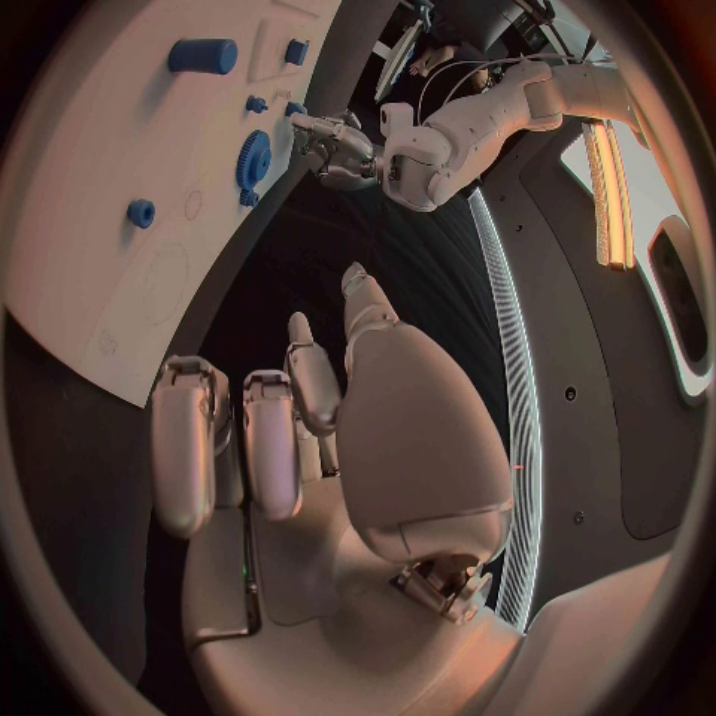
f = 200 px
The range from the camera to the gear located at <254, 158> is 16.9 cm.
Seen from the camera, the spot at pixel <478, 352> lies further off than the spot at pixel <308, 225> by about 36.2 cm.
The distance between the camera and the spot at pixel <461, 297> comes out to 119.4 cm.
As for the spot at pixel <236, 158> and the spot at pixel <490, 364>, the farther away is the spot at pixel <490, 364>.
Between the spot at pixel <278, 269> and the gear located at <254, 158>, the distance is 45.9 cm.
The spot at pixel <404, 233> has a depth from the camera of 107.9 cm.
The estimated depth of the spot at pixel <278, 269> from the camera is 60.6 cm.
